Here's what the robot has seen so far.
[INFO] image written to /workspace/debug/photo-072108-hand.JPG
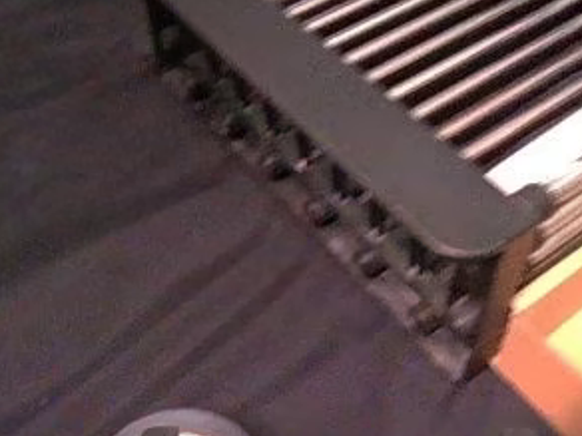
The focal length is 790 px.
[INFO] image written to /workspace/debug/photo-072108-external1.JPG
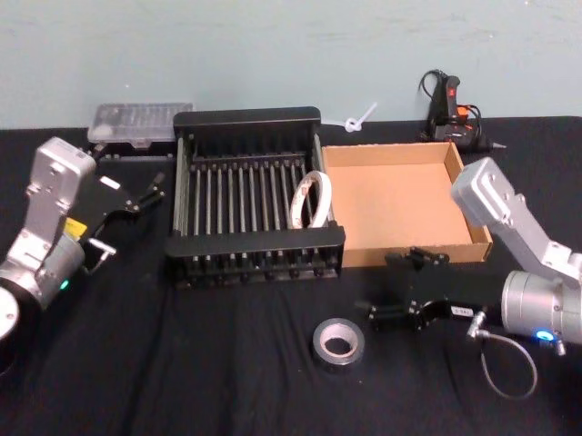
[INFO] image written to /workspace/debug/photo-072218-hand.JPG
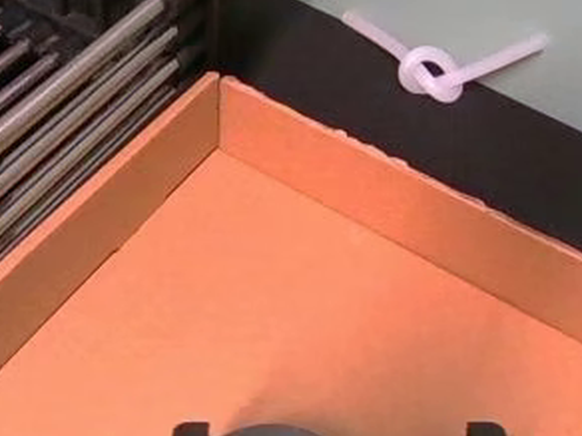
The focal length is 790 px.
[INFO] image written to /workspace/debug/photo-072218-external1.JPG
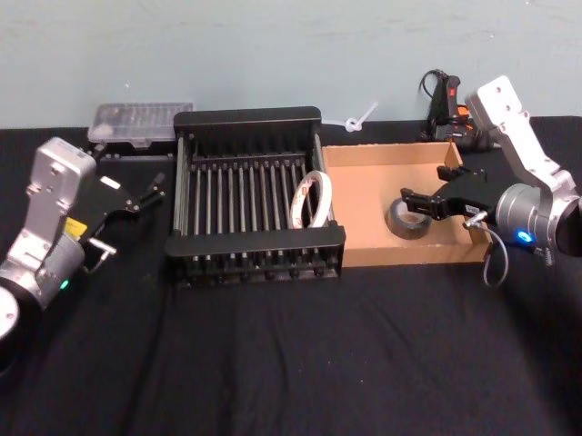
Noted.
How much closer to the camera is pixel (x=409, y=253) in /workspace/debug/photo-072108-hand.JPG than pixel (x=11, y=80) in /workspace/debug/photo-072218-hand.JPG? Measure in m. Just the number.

0.052

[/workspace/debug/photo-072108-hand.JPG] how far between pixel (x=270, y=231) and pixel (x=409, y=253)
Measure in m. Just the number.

0.066

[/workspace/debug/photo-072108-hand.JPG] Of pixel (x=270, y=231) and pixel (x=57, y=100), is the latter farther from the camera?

yes

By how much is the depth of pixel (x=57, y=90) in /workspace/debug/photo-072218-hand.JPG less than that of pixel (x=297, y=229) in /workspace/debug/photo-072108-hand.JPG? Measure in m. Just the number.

0.092

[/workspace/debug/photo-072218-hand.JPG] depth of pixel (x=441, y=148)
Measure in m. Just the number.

0.343

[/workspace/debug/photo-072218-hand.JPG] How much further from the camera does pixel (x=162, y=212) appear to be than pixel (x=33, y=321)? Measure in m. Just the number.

0.044

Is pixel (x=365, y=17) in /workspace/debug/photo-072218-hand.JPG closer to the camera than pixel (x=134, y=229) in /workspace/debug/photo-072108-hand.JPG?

no

